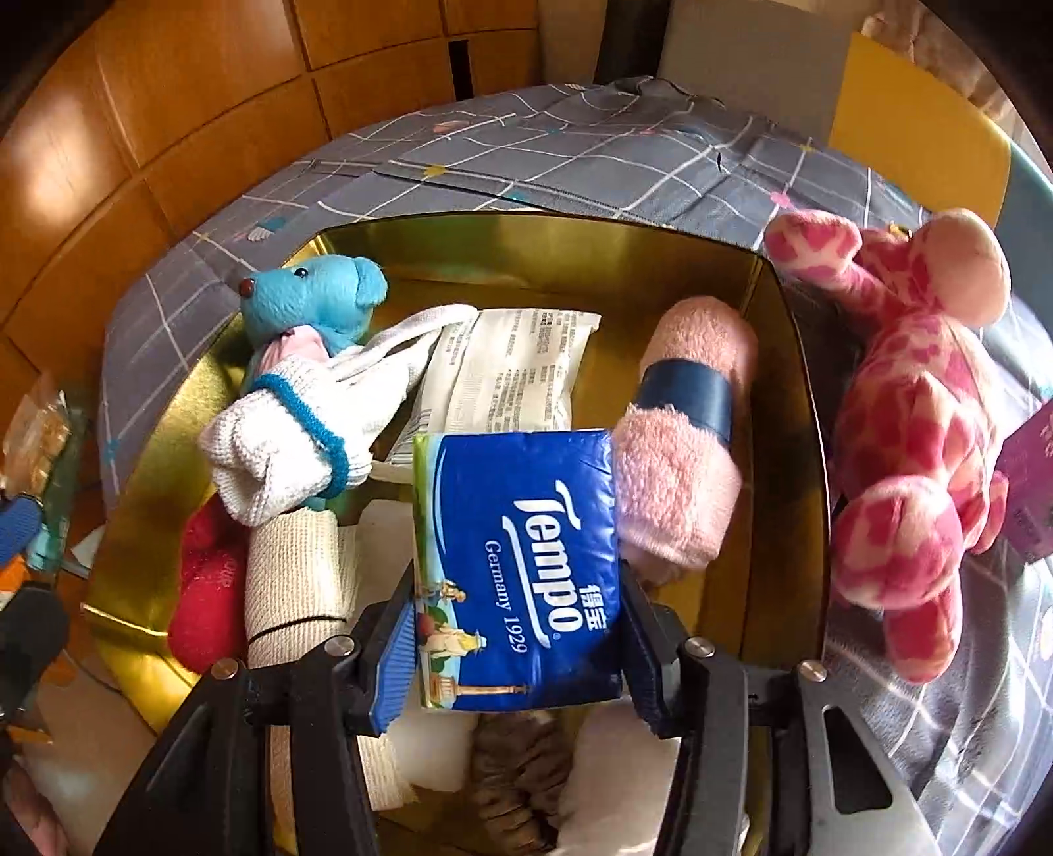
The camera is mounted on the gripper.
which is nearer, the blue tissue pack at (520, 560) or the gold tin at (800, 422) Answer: the blue tissue pack
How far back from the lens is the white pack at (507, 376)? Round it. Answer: approx. 6 inches
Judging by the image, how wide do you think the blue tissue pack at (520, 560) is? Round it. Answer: approx. 2 inches
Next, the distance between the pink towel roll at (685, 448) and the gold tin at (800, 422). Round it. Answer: approx. 2 inches
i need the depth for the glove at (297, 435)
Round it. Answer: approx. 4 inches
